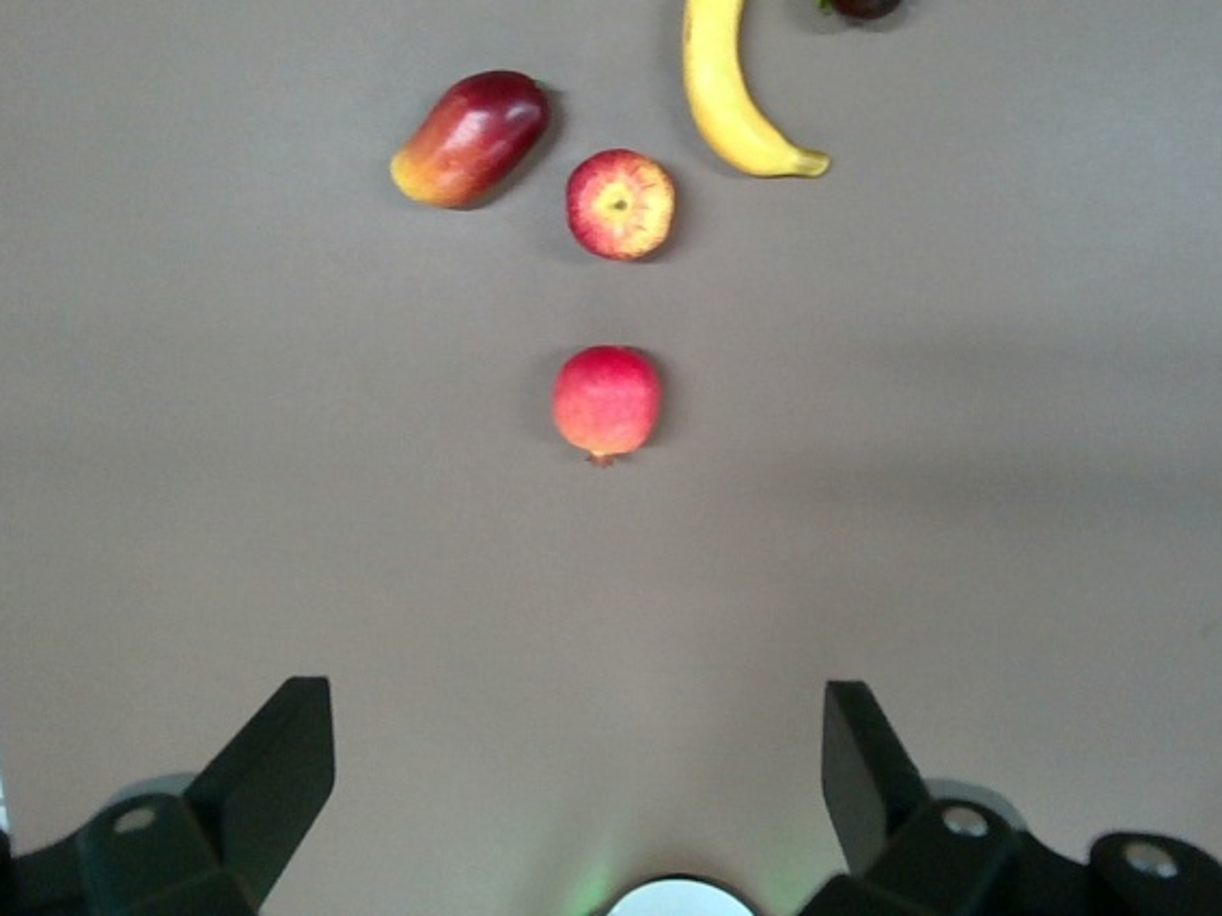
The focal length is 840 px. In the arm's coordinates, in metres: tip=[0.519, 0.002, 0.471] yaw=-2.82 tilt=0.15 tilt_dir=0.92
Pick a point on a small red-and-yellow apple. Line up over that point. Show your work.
Small red-and-yellow apple: at (619, 192)
Spot straight below the gripper: (692, 382)
Error right in the picture ~ -0.043 m
Error up in the picture ~ 0.136 m
Picture right, in the arm's axes = (cos(yaw), sin(yaw)) = (cos(-2.82), sin(-2.82)) = (-0.949, -0.316)
Picture up, in the arm's axes = (-sin(yaw), cos(yaw)) = (0.316, -0.949)
Move = error right * picture right + error up * picture up = -0.043 * (-0.949, -0.316) + 0.136 * (0.316, -0.949) = (0.084, -0.115) m
Target = tip + move = (0.519, 0.002) + (0.084, -0.115) = (0.603, -0.113) m
Length of the move = sqrt(0.084**2 + (-0.115)**2) = 0.142 m
Lined up before moving (within 0.02 m)? 0.142 >= 0.02, so no
